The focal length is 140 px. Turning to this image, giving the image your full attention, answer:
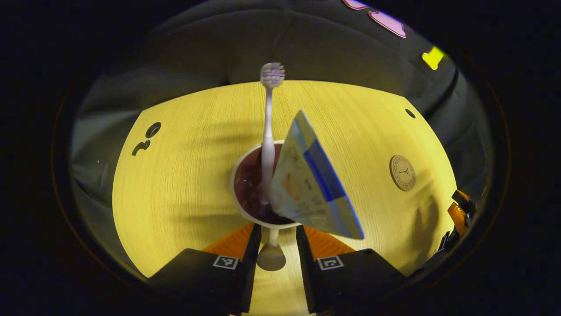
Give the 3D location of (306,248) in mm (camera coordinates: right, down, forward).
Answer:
(20, 76, 88)

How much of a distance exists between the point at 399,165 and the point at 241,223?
32.3 centimetres

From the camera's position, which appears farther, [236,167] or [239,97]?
[239,97]

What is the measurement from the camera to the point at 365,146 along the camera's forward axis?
24.0 cm

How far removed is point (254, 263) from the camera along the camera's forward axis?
7.9cm

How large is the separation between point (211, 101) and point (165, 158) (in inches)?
7.02

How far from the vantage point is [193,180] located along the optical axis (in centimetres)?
18.5

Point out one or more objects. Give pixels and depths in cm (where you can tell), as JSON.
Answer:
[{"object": "cup handle", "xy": [271, 256]}, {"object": "toothbrush", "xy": [267, 131]}, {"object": "toothpaste tube", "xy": [313, 184]}, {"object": "wooden table", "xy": [184, 176], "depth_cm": 18.6}, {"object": "round coaster", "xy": [402, 166]}]

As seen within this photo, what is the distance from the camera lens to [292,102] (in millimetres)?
279

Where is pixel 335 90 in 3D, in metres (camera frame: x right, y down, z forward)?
(0.154, -0.222, 0.322)

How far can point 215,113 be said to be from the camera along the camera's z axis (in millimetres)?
252

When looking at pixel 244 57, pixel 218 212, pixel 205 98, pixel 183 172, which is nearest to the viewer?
pixel 218 212

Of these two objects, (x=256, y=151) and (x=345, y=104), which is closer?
(x=256, y=151)

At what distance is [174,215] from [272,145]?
19.2 cm

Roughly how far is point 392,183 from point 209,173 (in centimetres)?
32.4

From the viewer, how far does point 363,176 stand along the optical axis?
0.209m

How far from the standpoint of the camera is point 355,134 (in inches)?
9.93

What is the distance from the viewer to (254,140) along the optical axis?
227mm
